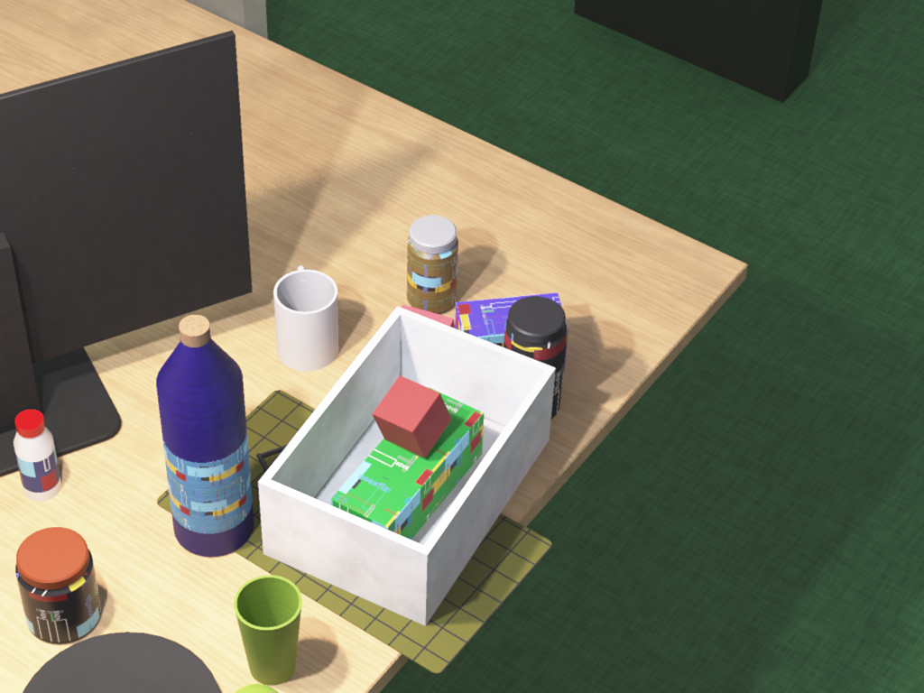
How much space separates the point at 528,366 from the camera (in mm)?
2184

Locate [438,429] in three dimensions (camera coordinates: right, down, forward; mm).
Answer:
(-26, 91, 2134)

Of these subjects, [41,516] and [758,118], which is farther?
[758,118]

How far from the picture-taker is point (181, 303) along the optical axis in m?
2.272

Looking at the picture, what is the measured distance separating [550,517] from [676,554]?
0.209m

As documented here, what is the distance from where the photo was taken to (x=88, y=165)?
2072 mm

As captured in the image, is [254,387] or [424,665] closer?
[424,665]

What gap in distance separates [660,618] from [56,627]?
123.9 cm

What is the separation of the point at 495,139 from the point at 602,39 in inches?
15.71

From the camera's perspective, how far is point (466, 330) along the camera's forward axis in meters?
2.281

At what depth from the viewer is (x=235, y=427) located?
200.8cm

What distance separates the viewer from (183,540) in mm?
2127

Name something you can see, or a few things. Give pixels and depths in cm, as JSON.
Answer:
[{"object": "bottle", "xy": [205, 443], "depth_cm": 199.9}]

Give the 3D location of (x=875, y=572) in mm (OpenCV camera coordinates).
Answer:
(652, 356, 3095)

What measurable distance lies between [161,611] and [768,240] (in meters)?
1.851

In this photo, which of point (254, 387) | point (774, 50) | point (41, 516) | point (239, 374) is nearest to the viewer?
point (239, 374)

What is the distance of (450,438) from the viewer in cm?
216.2

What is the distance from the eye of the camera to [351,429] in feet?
7.282
